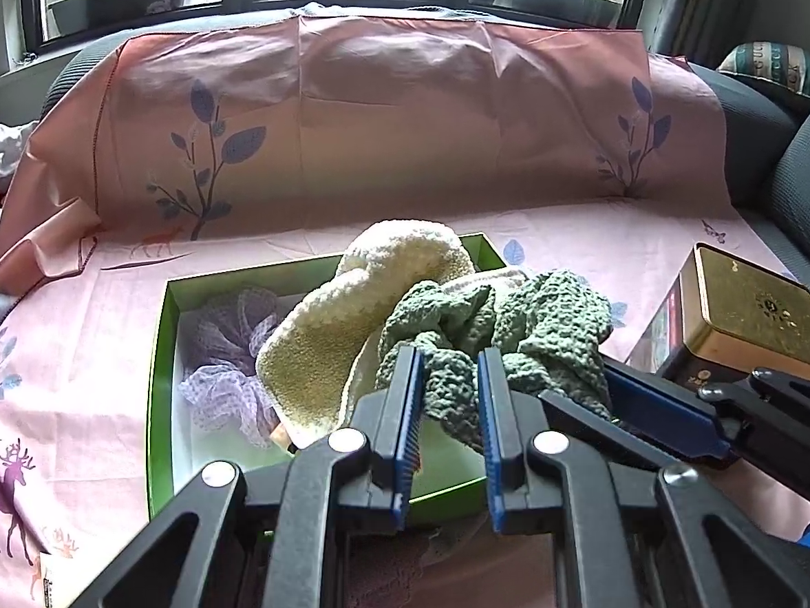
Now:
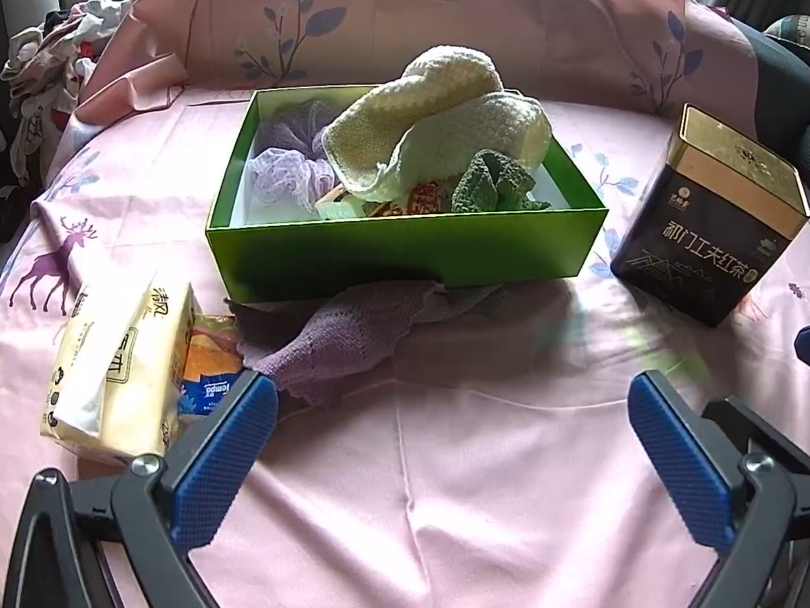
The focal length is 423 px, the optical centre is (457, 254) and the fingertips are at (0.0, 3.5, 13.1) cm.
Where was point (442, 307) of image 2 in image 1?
[440, 550]
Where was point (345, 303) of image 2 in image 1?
[337, 598]
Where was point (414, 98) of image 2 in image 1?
[361, 303]
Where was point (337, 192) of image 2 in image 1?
[288, 438]
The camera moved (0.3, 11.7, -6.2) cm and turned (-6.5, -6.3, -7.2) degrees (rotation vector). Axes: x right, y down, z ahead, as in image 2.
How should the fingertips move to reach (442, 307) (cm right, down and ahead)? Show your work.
Match in image 1: (440, 550)
Lens distortion: too large to triangulate
Depth ≈ 29.7 cm
Right of the camera = (x − centre x) × depth ÷ focal length = (442 − 457) × 29.7 ÷ 423 = -1.1 cm
Down from the camera = (y − centre y) × depth ÷ focal length = (307 − 254) × 29.7 ÷ 423 = 3.7 cm
From the fingertips = (right, down, depth) − fingertips = (-1.1, 3.7, 29.7) − (0.0, 3.5, 13.1) = (-1.1, 0.2, 16.6) cm
If I closed now, would that point be between the fingertips? no
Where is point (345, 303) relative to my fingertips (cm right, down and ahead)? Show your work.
Match in image 1: (337, 598)
Lens distortion: too large to triangulate
Depth ≈ 24.4 cm
Right of the camera ≈ -6.6 cm
Down from the camera ≈ 2.9 cm
From the fingertips = (right, down, depth) − fingertips = (-6.6, 2.9, 24.4) − (0.0, 3.5, 13.1) = (-6.6, -0.6, 11.3) cm
If I closed now, would that point be between the fingertips? no
